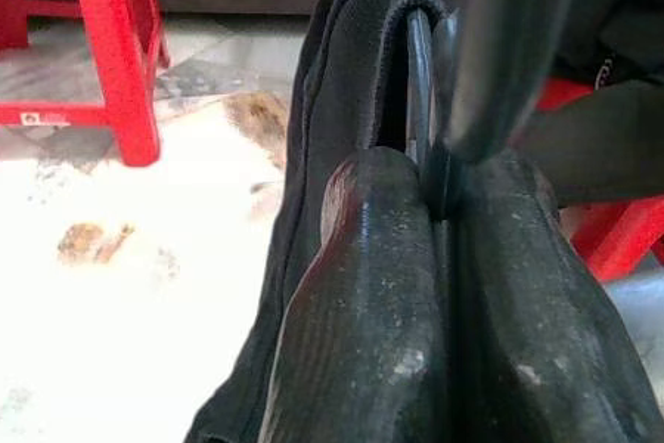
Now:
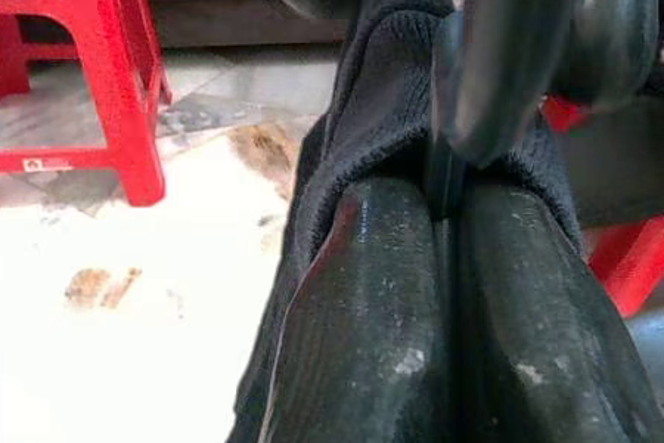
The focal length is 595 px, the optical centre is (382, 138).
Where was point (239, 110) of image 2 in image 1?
[237, 77]
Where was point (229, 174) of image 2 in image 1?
[224, 140]
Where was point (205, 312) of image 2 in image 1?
[195, 272]
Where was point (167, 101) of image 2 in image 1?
[165, 64]
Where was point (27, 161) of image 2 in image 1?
[24, 115]
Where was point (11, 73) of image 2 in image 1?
[10, 27]
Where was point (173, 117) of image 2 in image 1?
[171, 81]
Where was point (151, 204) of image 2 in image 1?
[146, 165]
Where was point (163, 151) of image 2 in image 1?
[159, 114]
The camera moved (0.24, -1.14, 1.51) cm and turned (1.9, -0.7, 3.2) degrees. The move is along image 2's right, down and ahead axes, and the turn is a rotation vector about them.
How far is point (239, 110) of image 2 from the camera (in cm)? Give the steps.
In image 1: (237, 77)
Lens distortion: small
Corrected for the turn = (237, 77) rotated by (-1.9, 0.7, -3.2) degrees = (242, 105)
Disparity in y = 105 - 110 = -5 px, too small to triangulate
Estimated depth ≈ 122.2 cm
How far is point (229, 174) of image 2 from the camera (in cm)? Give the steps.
In image 1: (224, 140)
Lens distortion: small
Corrected for the turn = (224, 140) rotated by (-1.9, 0.7, -3.2) degrees = (233, 168)
Disparity in y = 168 - 174 = -6 px, too small to triangulate
Estimated depth ≈ 109.6 cm
